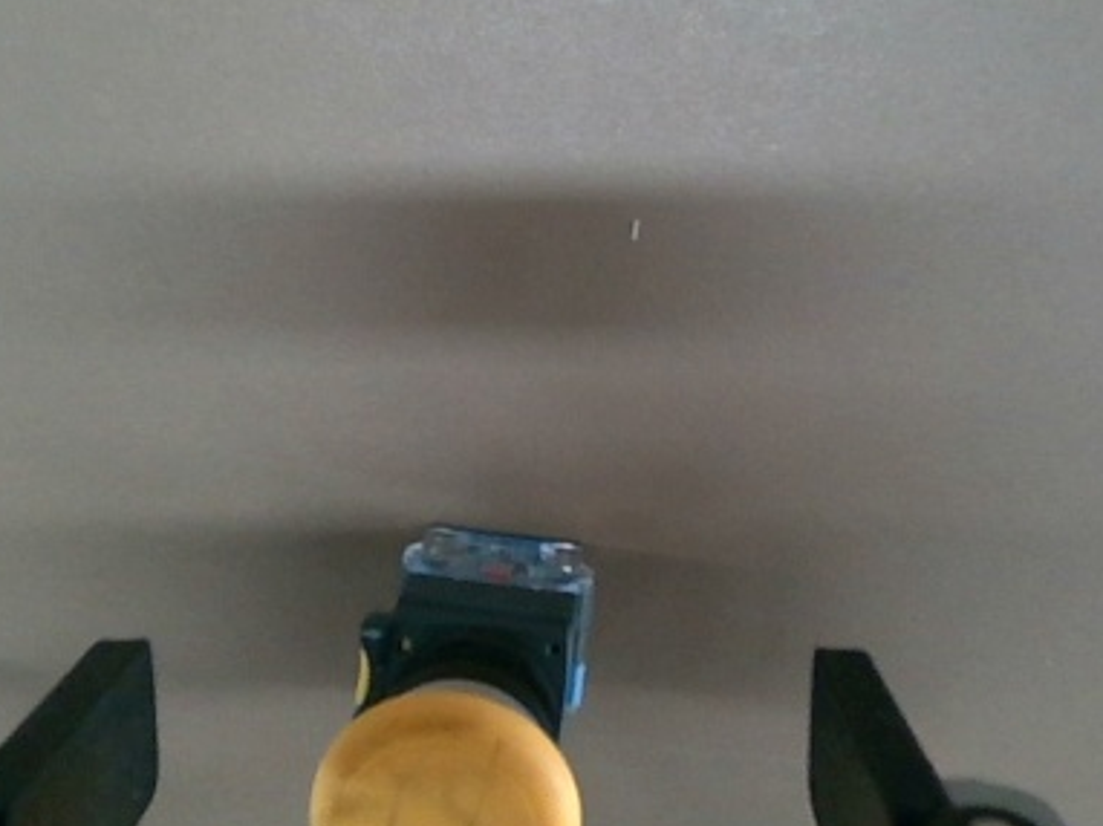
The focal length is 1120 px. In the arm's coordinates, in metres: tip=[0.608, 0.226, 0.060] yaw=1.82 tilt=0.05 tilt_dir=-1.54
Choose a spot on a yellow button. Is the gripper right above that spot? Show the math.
Yellow button: at (443, 815)
Going straight down, the gripper lands at: (493, 677)
Offset right in the image ≈ -0.006 m
Offset up in the image ≈ -0.017 m
Image right, in the arm's axes = (cos(yaw), sin(yaw)) = (cos(1.82), sin(1.82)) = (-0.247, 0.969)
Image up, in the arm's axes = (-sin(yaw), cos(yaw)) = (-0.969, -0.247)
Move = offset right × image right + offset up × image up = -0.006 × (-0.247, 0.969) + (-0.017) × (-0.969, -0.247) = (0.018, -0.002) m
New position = tip + move = (0.608, 0.226) + (0.018, -0.002) = (0.626, 0.224) m
Length of the move = √(0.018² + (-0.002)²) = 0.018 m
Lined up (within 0.02 m)? 0.018 < 0.02, so yes
